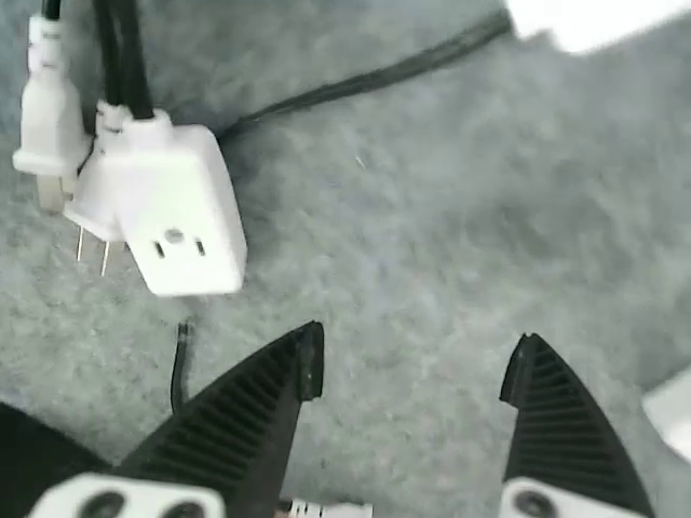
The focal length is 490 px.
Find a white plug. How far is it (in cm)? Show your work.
Position in the image: (54, 150)
Opposite edges: (44, 209), (63, 50)
Span in the image = sqrt((63 - 44)**2 + (209 - 50)**2) = 160 px
Real span ~ 4.5 cm
Distance = focal length * real span / span in the image = 490 * 4.5 / 160 = 13.8 cm
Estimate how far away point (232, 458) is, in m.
0.09
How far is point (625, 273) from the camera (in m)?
0.17
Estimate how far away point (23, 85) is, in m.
0.15
